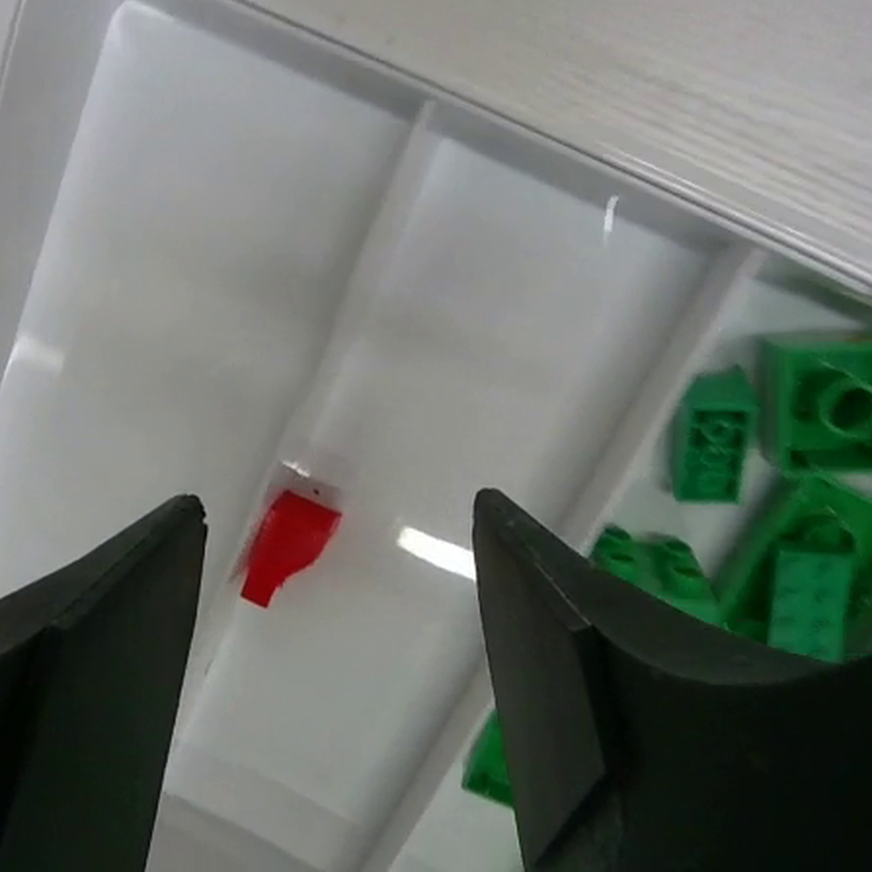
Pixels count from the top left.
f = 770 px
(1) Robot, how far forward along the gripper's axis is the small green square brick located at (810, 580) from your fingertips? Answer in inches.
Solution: 0.3 inches.
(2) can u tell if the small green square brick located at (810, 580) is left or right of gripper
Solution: Right.
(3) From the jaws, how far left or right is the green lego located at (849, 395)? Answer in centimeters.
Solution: 12.0 centimeters to the right.
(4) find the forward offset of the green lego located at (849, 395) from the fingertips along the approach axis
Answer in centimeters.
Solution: 3.7 centimeters.
